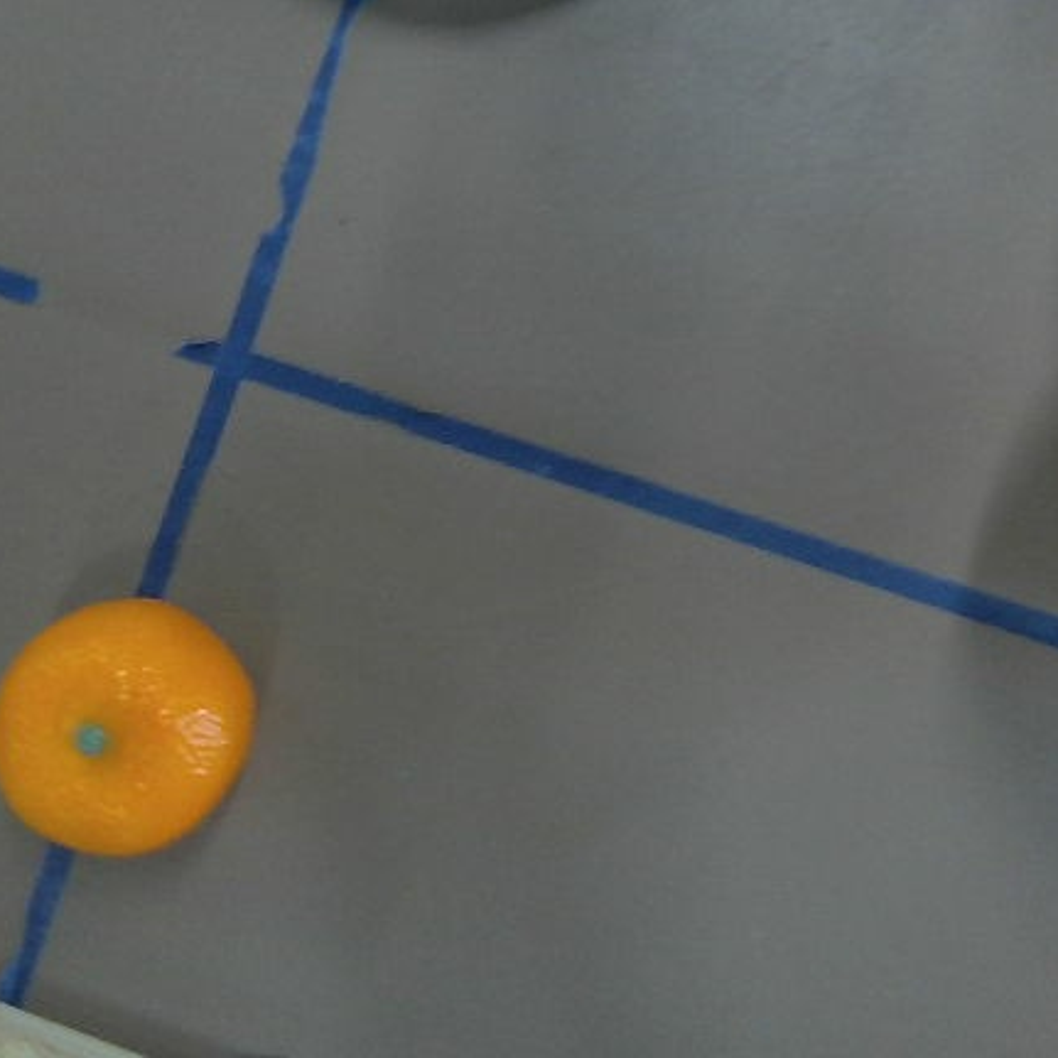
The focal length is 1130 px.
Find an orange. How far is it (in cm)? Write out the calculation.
Pixel: (123, 715)
Edge pixels: (25, 821), (213, 633)
Size in pixels = sqrt((213 - 25)**2 + (821 - 633)**2) = 266 px
Actual size ~ 7.9 cm
Distance from the camera = focal length * actual size / size in pixels = 1130 * 7.9 / 266 = 33.6 cm
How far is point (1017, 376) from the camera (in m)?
0.371
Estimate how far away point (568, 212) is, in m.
0.380
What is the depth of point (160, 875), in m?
0.374
